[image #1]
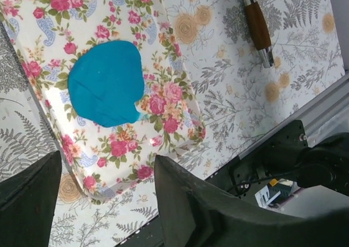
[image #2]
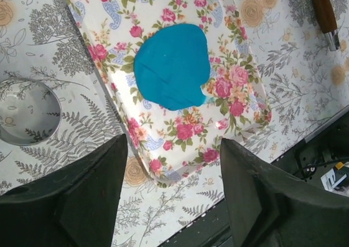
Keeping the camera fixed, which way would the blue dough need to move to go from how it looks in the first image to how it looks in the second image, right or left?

right

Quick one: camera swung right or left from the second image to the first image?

right

